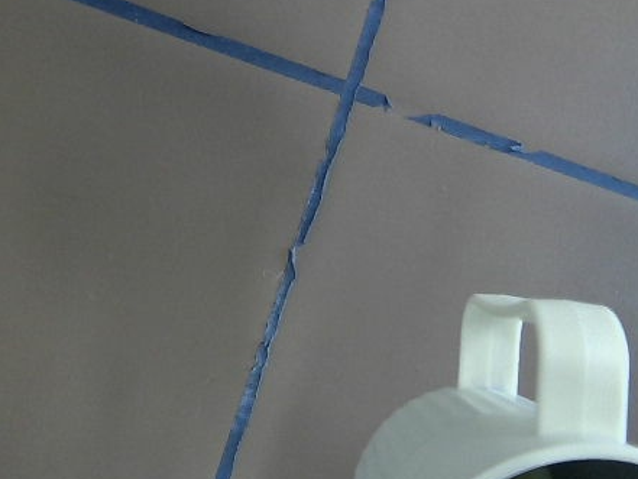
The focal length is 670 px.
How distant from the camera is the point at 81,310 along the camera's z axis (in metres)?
0.41

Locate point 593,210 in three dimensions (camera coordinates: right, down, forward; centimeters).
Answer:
(19.2, -2.0, 46.9)

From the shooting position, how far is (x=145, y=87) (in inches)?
15.53

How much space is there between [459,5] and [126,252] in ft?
0.85

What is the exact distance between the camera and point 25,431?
16.23 inches

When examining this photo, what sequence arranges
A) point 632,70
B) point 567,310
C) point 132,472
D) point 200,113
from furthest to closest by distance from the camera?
point 632,70, point 132,472, point 200,113, point 567,310

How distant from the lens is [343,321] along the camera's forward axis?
0.44m

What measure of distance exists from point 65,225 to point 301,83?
0.17 m

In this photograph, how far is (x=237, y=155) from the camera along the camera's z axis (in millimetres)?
412

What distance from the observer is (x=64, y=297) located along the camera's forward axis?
15.92 inches

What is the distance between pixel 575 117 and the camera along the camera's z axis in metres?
0.46

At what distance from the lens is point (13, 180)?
15.27 inches

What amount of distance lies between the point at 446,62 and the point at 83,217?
245 mm

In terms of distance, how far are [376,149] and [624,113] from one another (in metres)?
0.18

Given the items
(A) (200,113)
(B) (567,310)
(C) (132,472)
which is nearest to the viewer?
(B) (567,310)

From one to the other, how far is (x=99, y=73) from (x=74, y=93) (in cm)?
1.8

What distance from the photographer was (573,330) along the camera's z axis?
17.6cm

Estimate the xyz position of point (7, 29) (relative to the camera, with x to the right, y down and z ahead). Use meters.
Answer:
(-0.173, -0.117, 0.375)

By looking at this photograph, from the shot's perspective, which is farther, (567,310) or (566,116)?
(566,116)

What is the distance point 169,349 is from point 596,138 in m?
0.32

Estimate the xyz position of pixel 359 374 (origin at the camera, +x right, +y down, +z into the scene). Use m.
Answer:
(0.027, 0.090, 0.452)

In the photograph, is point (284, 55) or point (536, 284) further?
point (536, 284)

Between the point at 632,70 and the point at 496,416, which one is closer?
the point at 496,416
